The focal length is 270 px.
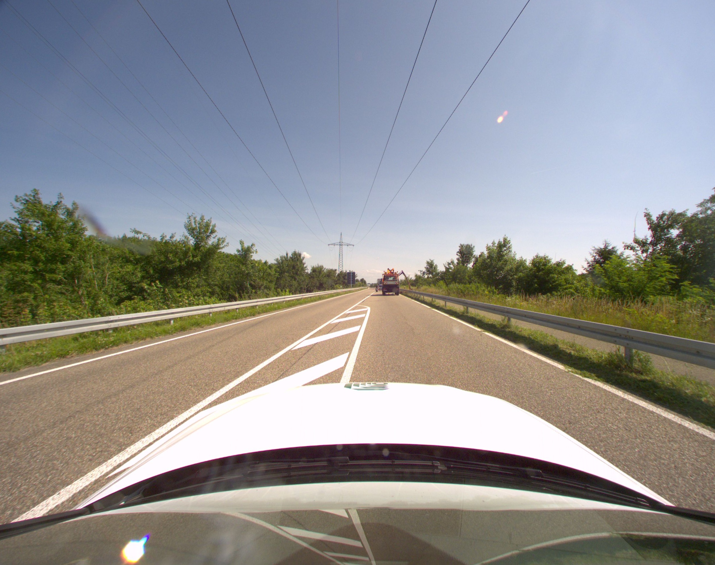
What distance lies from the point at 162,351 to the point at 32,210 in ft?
38.0

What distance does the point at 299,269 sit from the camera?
141 feet

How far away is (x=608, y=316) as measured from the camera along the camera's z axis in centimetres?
848

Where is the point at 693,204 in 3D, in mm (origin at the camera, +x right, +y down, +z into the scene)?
(14707, -3331, 11876)

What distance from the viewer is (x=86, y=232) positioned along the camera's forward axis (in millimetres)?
11486

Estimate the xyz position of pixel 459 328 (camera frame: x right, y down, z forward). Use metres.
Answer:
(3.26, 1.57, 9.01)

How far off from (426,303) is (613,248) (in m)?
28.4

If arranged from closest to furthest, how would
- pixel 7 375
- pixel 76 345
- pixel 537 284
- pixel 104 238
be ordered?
pixel 7 375
pixel 76 345
pixel 104 238
pixel 537 284

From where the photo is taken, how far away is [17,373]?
482cm

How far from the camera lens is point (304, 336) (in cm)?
829

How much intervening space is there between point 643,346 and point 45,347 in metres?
11.3

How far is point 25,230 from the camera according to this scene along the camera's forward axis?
10.0 meters

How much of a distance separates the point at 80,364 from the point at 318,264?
2157 inches

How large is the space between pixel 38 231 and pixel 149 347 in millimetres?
8504

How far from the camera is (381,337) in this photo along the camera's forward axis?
7540 millimetres

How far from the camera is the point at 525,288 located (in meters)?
25.9

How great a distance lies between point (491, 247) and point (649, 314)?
2207 centimetres

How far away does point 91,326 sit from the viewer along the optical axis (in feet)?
21.6

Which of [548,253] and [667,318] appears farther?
[548,253]

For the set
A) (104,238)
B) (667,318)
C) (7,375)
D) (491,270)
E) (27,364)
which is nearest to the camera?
(7,375)

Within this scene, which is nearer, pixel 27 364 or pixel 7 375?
pixel 7 375

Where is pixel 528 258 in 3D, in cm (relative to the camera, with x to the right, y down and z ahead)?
(1672, -227, 2694)

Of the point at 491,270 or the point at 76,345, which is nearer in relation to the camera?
the point at 76,345
